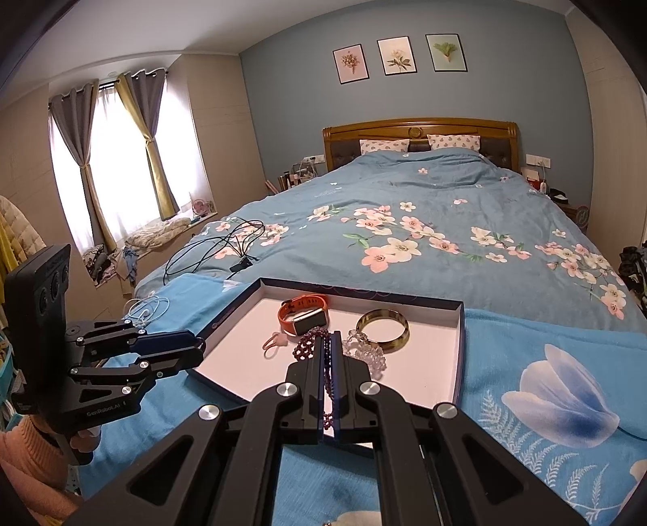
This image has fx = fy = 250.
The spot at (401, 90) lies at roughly 1634 mm from the camera.
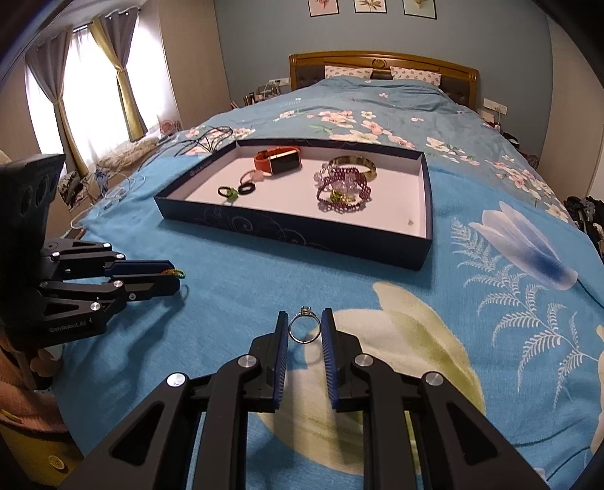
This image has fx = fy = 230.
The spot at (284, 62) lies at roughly 1787 mm from the camera.
